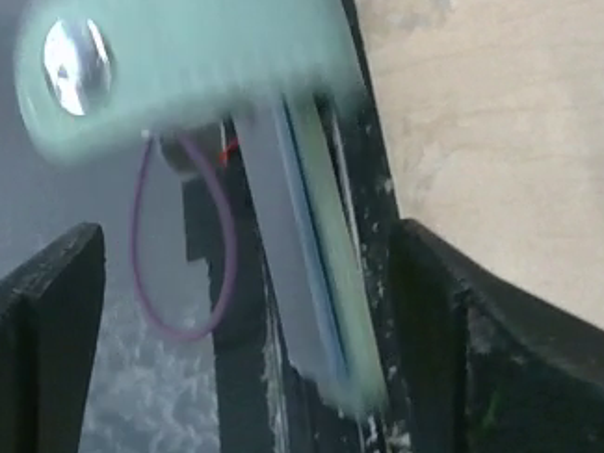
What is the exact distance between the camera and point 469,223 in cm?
44.7

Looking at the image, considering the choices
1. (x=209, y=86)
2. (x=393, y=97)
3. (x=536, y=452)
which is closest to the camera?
(x=536, y=452)

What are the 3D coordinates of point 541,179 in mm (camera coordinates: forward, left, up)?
(430, -138, 28)

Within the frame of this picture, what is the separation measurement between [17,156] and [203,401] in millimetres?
337

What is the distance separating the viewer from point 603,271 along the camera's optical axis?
1.316 feet

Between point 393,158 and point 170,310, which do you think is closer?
point 393,158

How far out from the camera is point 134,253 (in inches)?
22.57

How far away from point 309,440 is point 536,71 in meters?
0.26

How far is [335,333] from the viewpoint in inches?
4.36

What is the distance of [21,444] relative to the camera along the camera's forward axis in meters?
0.09

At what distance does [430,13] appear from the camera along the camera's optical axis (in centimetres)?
49.8

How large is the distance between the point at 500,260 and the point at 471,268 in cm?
32.6

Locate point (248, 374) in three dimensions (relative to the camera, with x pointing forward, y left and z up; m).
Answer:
(0.491, 0.036, -0.096)

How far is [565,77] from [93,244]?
0.38m

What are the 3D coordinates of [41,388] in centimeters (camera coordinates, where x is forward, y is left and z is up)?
(9.7, 3.5, -2.2)

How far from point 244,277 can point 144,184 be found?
0.14 meters

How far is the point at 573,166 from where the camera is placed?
423mm

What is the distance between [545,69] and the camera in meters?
0.45

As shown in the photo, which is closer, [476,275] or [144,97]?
[144,97]

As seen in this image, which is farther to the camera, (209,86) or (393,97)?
(393,97)

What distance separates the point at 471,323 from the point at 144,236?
0.50 metres

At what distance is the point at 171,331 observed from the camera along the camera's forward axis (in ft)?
1.74

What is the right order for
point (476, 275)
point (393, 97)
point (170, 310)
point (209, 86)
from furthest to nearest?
1. point (170, 310)
2. point (393, 97)
3. point (476, 275)
4. point (209, 86)
